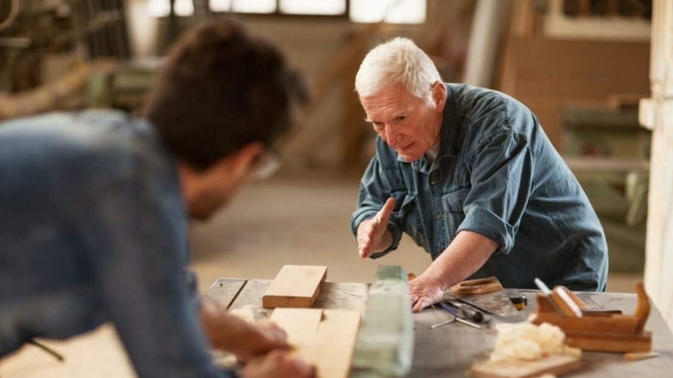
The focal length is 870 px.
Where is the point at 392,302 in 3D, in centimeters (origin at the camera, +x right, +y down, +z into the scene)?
(12, 24, 187)

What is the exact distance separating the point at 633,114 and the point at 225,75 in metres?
6.03

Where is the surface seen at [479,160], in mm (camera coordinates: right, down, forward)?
(418, -84, 2546)

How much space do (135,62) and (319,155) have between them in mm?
2858

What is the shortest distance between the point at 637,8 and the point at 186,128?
7819 millimetres

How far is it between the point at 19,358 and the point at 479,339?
3.25 meters

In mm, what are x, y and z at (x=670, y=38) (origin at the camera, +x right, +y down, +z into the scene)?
(1401, -630, 3662)

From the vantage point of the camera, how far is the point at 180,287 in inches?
52.2

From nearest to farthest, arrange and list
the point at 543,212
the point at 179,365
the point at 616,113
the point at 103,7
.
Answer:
the point at 179,365
the point at 543,212
the point at 616,113
the point at 103,7

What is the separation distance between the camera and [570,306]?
2052 millimetres

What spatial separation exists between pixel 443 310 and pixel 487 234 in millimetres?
263

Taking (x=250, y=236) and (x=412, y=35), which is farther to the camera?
(x=412, y=35)

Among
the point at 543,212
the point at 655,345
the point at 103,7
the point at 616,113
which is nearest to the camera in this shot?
the point at 655,345

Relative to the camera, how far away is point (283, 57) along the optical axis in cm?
143

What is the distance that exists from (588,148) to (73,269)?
6.07 meters

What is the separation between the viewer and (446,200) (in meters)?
2.70

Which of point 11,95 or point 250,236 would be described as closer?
point 250,236

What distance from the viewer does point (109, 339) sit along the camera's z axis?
4.93m

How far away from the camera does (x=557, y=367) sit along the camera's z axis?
6.05 feet

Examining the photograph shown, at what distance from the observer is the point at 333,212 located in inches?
341

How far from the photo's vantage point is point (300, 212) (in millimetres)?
8698

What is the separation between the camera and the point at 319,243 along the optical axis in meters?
7.39
